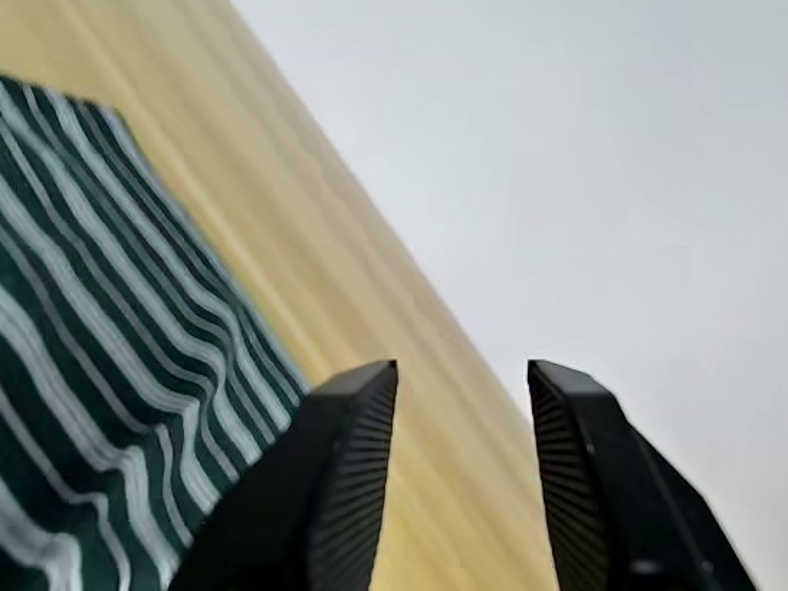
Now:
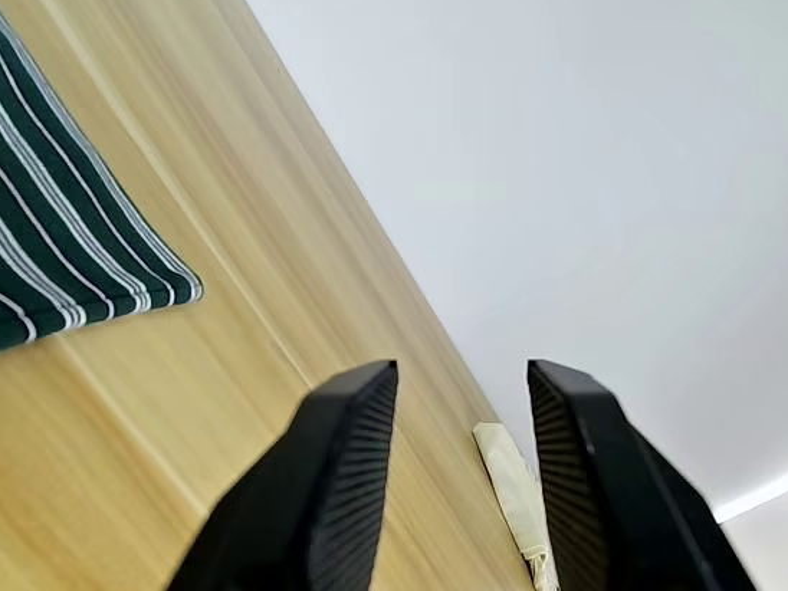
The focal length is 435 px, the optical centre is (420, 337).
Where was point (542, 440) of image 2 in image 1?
on the gripper
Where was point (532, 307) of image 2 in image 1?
hidden
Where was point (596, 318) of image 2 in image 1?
[679, 427]
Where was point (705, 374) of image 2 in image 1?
out of view
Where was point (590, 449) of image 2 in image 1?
on the gripper
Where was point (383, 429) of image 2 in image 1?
on the gripper
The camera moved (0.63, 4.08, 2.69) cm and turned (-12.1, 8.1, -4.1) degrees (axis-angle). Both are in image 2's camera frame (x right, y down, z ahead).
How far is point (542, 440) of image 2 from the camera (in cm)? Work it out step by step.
Match in image 1: it moves with the camera, so can't triangulate
Depth by eye ≈ 8.3 cm
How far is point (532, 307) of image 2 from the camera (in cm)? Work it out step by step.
Match in image 1: hidden, so can't triangulate
Depth by eye ≈ 65.8 cm
